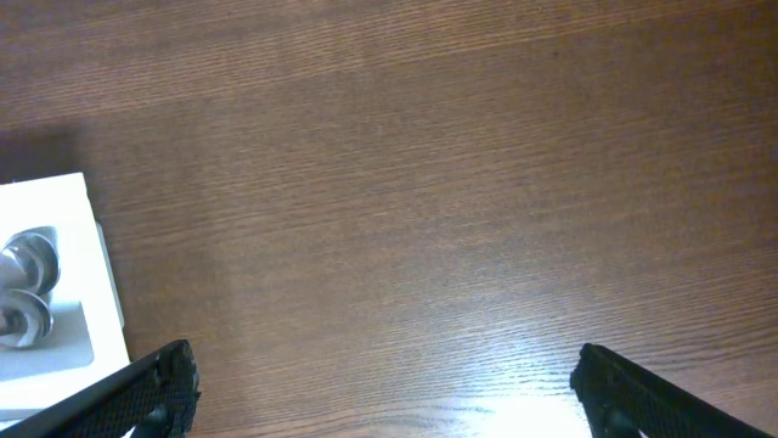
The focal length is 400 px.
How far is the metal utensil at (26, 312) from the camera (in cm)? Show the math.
Real size ≈ 3.5 cm
Endpoints: (26, 292), (26, 346)
Size in pixels = 346 - 292 = 54 px
Distance from the camera = focal length · real size / size in pixels = 400 · 3.5 / 54 = 25.9 cm
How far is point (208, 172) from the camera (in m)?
0.286
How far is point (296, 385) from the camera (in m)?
0.295
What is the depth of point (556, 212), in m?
0.298
